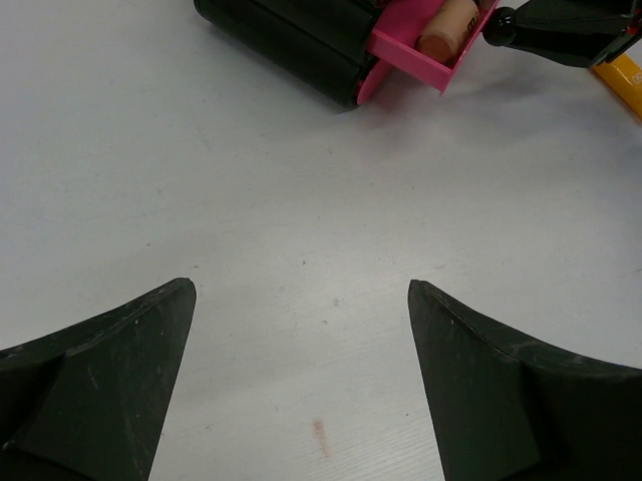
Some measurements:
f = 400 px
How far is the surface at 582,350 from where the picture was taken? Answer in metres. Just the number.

0.348

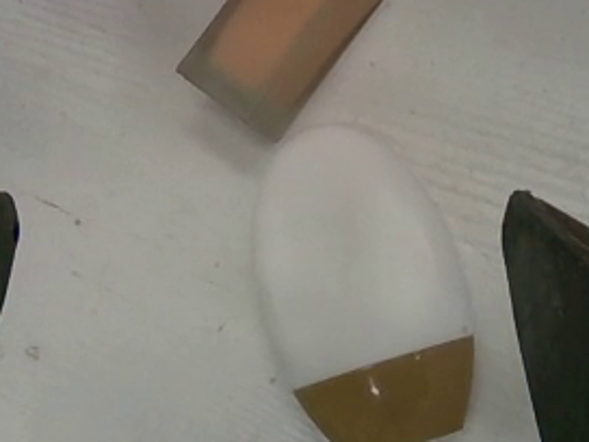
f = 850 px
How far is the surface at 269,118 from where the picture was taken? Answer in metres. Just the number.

0.270

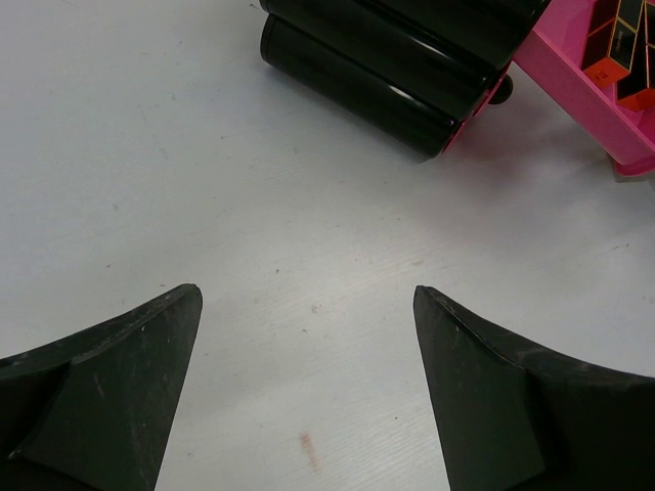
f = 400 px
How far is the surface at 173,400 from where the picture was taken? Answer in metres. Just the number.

0.126

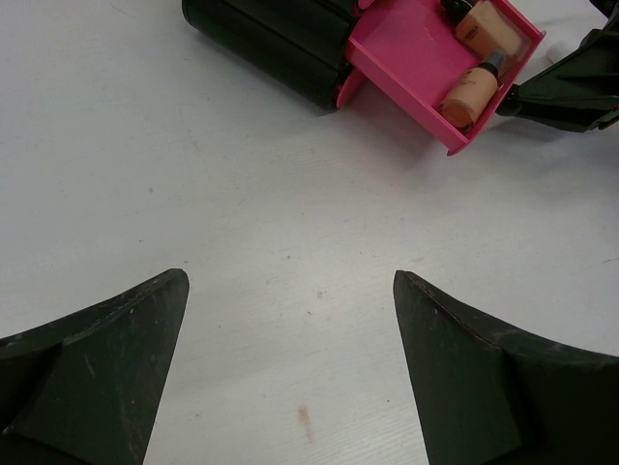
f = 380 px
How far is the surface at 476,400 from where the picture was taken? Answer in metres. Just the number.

0.078

